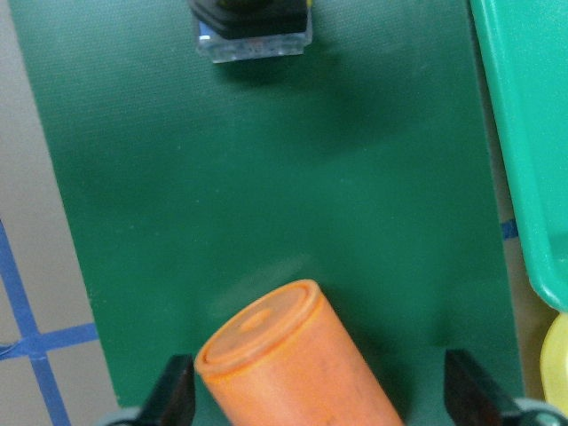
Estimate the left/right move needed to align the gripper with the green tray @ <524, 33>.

From here, 4.1in to the right.

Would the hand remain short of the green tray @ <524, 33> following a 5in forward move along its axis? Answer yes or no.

no

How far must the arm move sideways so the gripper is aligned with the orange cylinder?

For the orange cylinder: 0.5in to the left.

